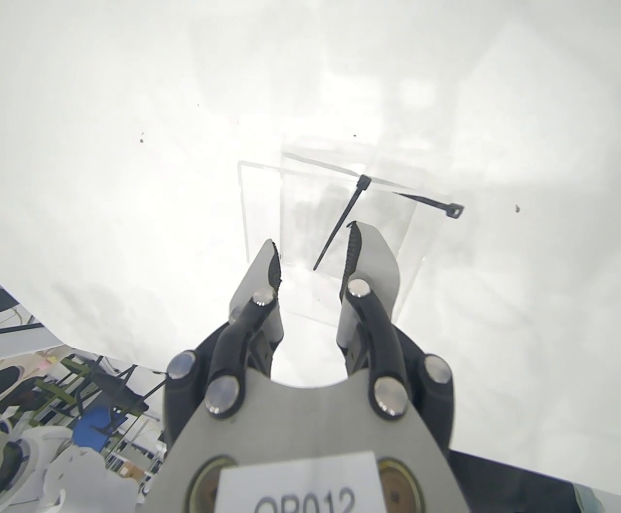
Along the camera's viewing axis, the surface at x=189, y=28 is 11.2 cm out.
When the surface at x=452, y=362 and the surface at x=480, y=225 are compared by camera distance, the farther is the surface at x=452, y=362.
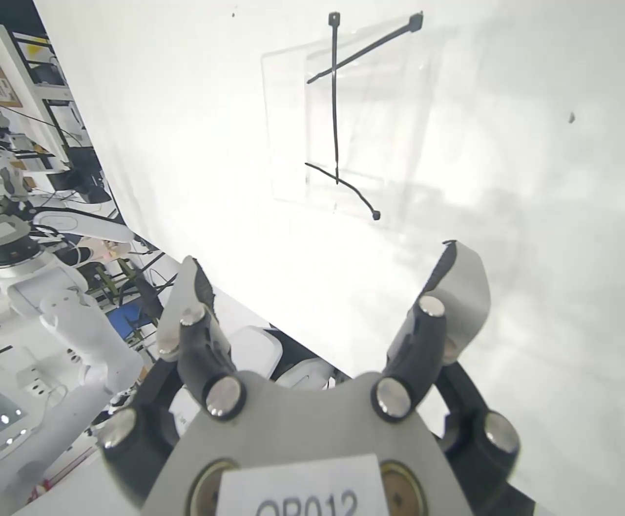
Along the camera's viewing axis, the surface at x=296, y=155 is 20.2 cm out.
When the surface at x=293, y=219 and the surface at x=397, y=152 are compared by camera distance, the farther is the surface at x=293, y=219.
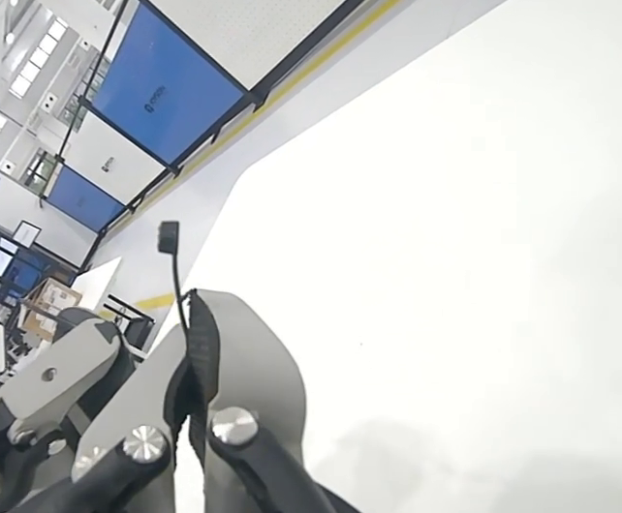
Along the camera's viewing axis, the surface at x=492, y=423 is 22.4 cm out.
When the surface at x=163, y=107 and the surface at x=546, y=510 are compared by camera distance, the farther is the surface at x=163, y=107.
